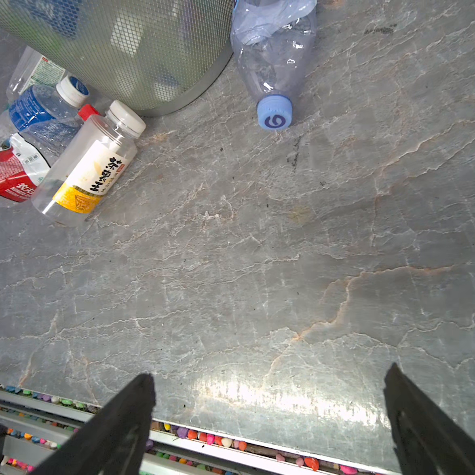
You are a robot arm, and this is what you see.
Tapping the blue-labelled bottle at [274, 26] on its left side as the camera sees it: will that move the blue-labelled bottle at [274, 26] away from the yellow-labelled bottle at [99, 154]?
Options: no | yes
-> yes
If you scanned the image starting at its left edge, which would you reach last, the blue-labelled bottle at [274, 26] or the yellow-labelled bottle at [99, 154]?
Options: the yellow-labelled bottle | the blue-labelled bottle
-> the blue-labelled bottle
